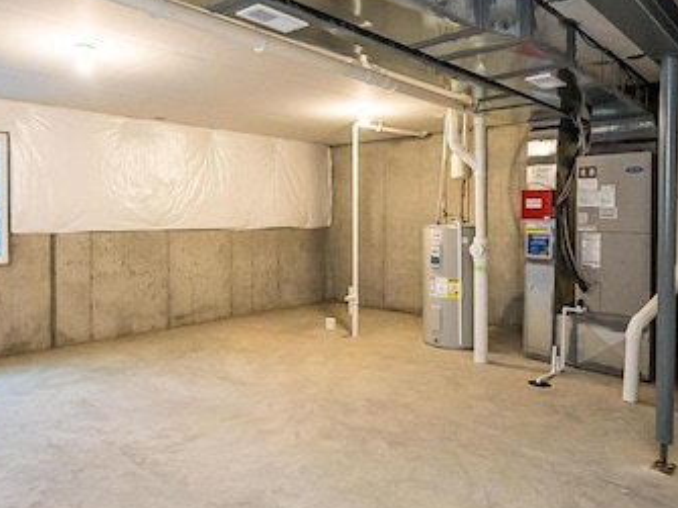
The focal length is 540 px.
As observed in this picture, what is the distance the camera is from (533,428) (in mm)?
3398

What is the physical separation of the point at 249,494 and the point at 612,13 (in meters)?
2.54

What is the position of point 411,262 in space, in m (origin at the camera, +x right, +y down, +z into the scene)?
(0.86, 0.06, 6.74)

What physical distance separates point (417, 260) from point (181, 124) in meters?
3.21

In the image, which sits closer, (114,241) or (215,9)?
(215,9)

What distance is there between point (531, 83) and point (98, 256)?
13.5 feet

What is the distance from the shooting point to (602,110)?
438cm

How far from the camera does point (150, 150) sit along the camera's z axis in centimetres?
540

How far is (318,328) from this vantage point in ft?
19.3

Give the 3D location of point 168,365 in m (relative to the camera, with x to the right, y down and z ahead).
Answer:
(-1.41, 0.89, 4.50)

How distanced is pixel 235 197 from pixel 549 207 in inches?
134

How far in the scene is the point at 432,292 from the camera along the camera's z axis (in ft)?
17.1

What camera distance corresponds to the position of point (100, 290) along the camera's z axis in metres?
5.21

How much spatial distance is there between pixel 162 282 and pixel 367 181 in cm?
286

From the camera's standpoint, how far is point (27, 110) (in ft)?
14.7

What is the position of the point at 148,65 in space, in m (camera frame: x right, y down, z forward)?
(-1.24, -1.23, 3.32)

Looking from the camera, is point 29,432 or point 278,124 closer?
point 29,432

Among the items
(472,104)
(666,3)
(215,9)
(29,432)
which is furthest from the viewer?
(472,104)

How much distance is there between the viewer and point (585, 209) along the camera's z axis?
4459 mm

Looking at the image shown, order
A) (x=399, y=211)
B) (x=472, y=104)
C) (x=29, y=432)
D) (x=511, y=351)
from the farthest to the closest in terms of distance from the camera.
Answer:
(x=399, y=211) > (x=511, y=351) > (x=472, y=104) > (x=29, y=432)

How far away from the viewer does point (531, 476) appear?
9.24ft

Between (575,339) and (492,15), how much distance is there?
3179 mm

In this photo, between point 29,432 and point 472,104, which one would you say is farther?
point 472,104
